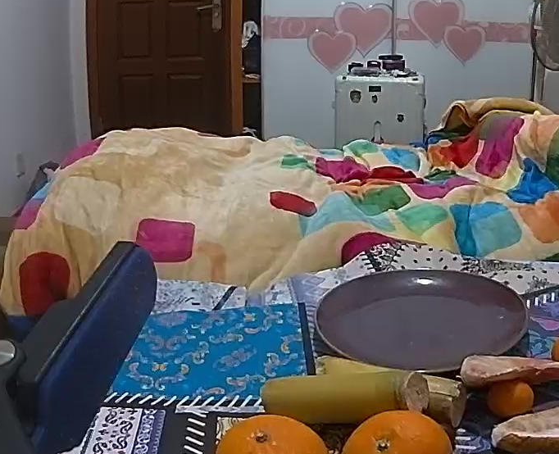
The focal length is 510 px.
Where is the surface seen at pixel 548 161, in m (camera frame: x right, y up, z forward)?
(0.533, 0.112, 0.899)

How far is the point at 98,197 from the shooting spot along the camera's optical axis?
2.741 feet

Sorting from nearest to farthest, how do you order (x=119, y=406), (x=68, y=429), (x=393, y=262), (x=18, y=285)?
(x=68, y=429), (x=119, y=406), (x=393, y=262), (x=18, y=285)

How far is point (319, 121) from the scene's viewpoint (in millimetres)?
2267

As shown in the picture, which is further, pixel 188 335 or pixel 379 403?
pixel 188 335

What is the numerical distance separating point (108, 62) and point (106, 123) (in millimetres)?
354

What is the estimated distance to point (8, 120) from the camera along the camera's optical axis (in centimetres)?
193.3

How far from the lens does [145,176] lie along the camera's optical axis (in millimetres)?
880

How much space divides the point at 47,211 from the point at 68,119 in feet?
7.010

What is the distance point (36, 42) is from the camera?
2.157 m

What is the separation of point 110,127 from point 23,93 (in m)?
0.796

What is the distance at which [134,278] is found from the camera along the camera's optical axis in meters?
0.116

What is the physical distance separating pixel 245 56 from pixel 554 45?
1.374 metres

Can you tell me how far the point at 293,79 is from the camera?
221.3 cm

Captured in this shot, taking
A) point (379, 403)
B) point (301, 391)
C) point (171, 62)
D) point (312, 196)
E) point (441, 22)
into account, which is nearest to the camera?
point (379, 403)

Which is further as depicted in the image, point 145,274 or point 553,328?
point 553,328

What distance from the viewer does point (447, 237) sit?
756mm

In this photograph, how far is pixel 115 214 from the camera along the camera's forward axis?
806mm

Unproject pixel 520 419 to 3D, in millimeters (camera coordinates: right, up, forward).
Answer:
(158, -144, 308)

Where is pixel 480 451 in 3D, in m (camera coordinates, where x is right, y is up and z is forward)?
(0.126, -0.161, 0.301)

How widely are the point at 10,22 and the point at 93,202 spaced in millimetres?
1558

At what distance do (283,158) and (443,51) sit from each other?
145.3 centimetres

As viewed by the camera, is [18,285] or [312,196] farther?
[312,196]
